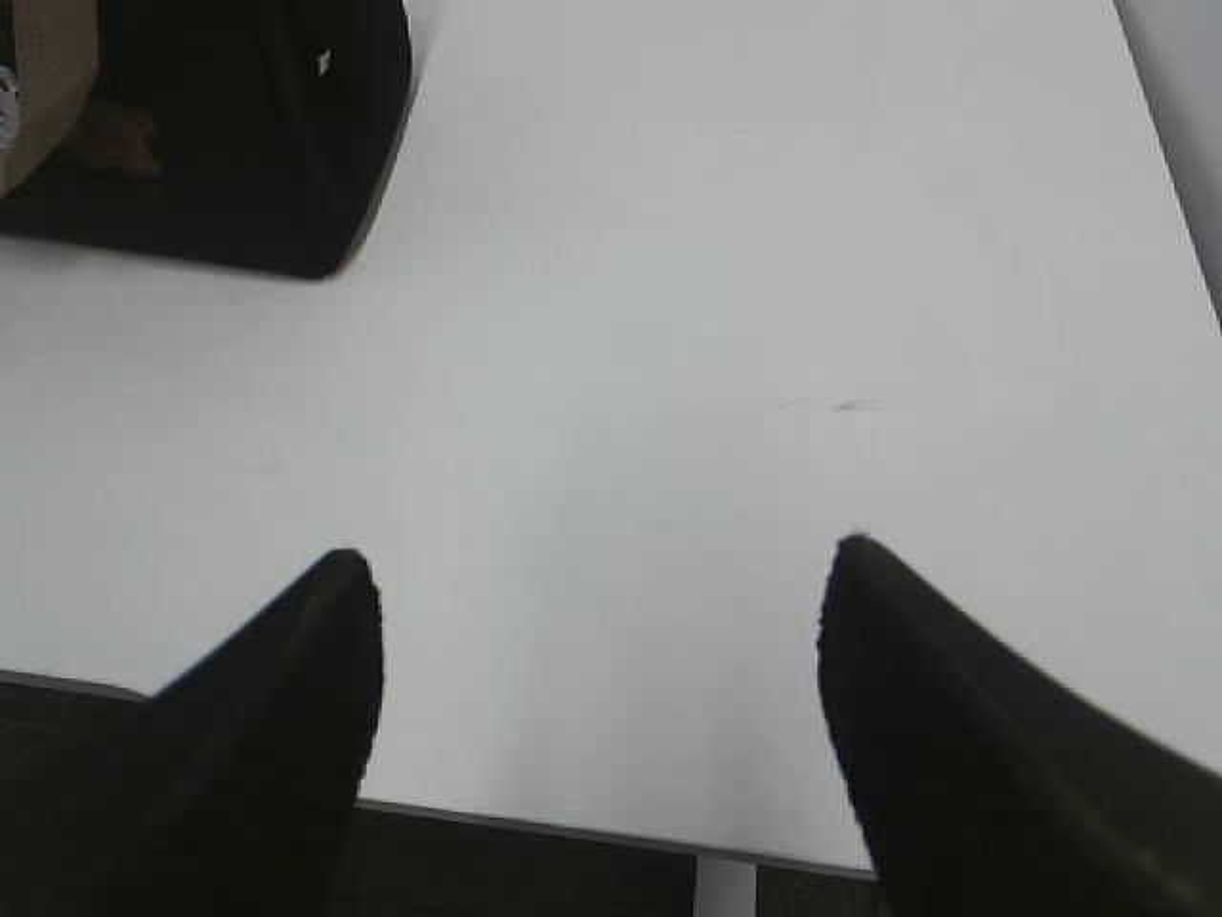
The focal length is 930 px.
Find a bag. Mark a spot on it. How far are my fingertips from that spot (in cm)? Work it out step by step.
Where the fingertips would meet: at (606, 620), depth: about 12.1 cm
Bag: at (230, 136), depth: about 36.8 cm
Forward = object depth - fingertip depth = 36.8 - 12.1 = 24.7 cm
Right of the fingertips: about -14.9 cm
Down from the fingertips: about -13.7 cm
Total distance = sqrt(forward^2 + right^2 + down^2) = sqrt(24.7^2 + (-14.9)^2 + (-13.7)^2) = 31.9 cm
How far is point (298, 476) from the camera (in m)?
0.368
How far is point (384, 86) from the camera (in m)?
0.447
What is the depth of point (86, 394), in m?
0.382
